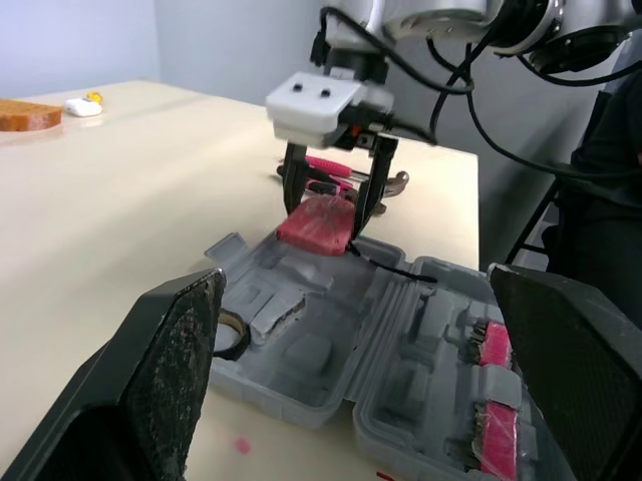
Q: Work out which of point (412, 462) and point (170, 297) is closer to the camera.
A: Point (170, 297).
Q: What is the depth value of point (271, 309)? No need to be exact.
A: Approximately 26 cm.
Q: Less than 5.1 cm from the camera: is that where point (150, 324) is?
A: Nope.
Q: Which sits in front relative to the camera, point (289, 187) or point (514, 274)?
A: Point (514, 274).
Q: Can you tell how far point (135, 333) is from the camera? No need to be exact.
A: Approximately 7 cm.
